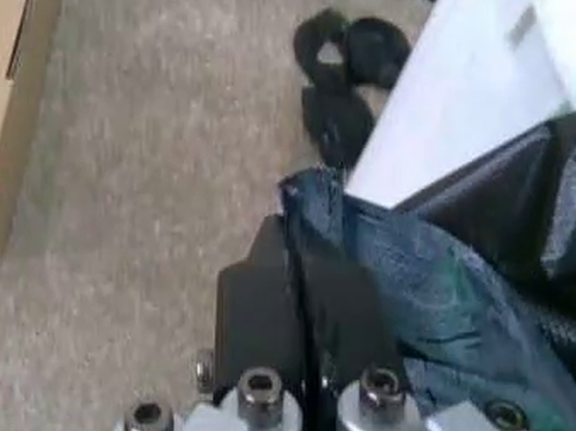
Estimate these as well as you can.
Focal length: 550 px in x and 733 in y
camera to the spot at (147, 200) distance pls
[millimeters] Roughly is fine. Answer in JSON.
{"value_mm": 373}
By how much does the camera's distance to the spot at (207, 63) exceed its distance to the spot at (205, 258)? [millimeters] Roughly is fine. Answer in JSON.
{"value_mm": 57}
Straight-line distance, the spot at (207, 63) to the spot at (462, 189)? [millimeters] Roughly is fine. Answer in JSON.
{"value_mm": 319}
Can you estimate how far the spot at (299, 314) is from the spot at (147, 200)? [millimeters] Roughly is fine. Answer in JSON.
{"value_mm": 281}
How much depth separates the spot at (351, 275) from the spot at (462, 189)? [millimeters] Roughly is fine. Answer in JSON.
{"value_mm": 21}
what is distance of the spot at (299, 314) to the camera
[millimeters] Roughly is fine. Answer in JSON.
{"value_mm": 112}
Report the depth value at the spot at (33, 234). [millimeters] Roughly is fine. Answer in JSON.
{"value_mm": 338}
